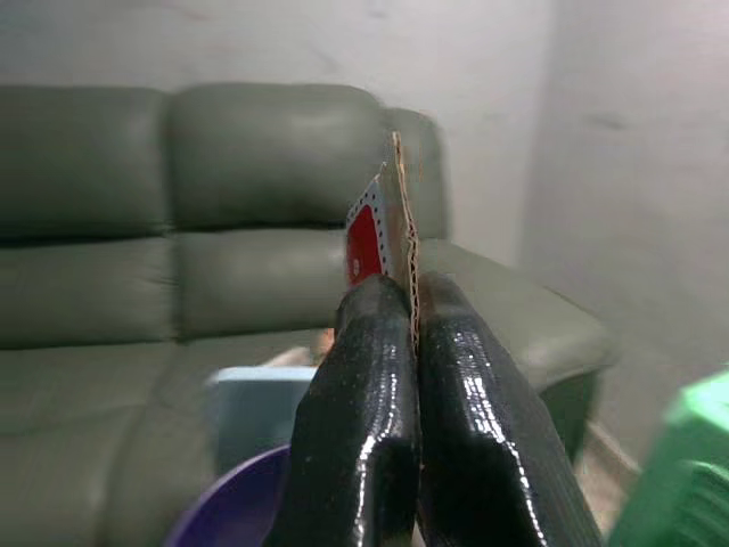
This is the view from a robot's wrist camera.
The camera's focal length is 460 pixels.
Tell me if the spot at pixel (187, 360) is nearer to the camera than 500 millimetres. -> No
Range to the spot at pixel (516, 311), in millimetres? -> Maybe 868 millimetres.
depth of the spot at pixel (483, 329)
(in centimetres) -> Maybe 7.2 centimetres.
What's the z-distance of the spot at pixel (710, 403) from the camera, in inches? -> Roughly 22.8 inches.
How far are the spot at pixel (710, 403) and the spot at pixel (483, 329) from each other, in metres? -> I'd say 0.676 metres.
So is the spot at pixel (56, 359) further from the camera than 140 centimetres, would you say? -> No
